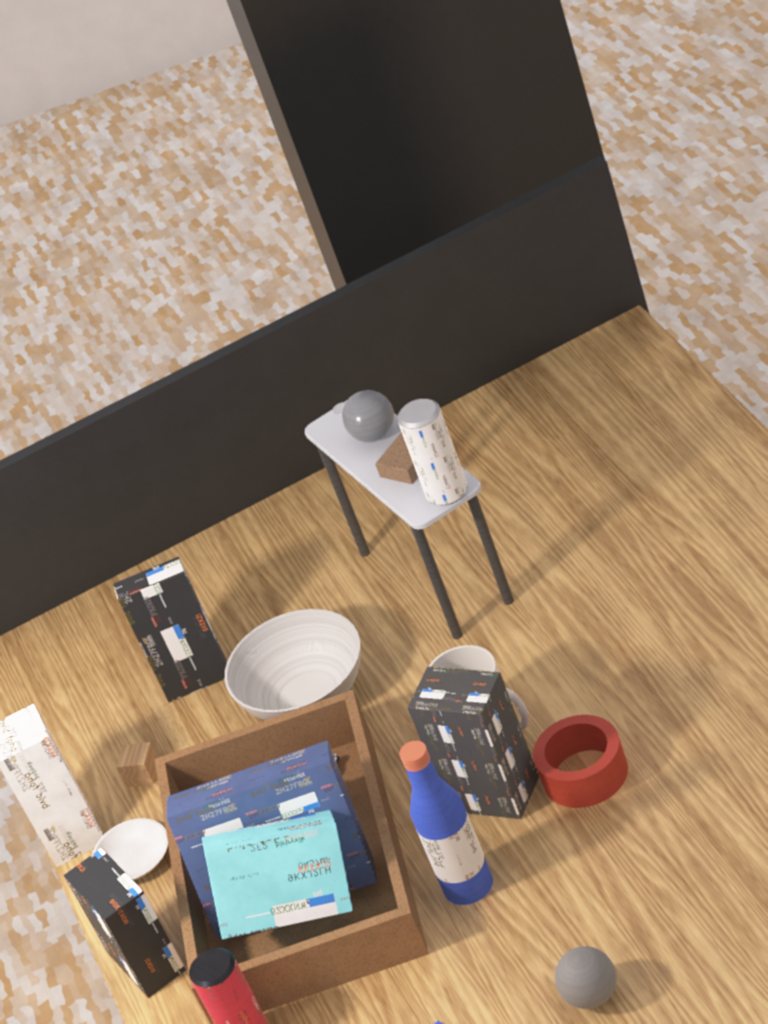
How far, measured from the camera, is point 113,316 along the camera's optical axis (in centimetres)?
524.3

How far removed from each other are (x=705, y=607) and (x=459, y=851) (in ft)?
1.676

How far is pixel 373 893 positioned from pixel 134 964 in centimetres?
28.8

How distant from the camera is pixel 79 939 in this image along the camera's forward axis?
395.1 centimetres

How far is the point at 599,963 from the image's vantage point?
2.703 m

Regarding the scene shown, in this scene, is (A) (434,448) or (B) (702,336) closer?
(A) (434,448)

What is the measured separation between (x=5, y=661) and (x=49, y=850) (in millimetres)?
421

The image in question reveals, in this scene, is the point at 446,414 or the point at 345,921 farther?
the point at 446,414

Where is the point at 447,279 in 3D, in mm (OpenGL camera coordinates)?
(88, 321, -3491)

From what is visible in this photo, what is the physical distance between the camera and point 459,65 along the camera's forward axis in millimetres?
3794

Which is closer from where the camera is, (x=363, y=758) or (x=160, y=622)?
(x=363, y=758)

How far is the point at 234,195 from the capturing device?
5.460m

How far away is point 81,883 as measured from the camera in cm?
289.2

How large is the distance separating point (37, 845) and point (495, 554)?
1273mm

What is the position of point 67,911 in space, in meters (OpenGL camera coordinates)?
(-0.502, -0.633, -4.004)

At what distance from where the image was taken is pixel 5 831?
13.720 feet

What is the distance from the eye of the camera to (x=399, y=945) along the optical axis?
2841 mm

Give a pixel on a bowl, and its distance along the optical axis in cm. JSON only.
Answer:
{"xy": [293, 662], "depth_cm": 327.1}
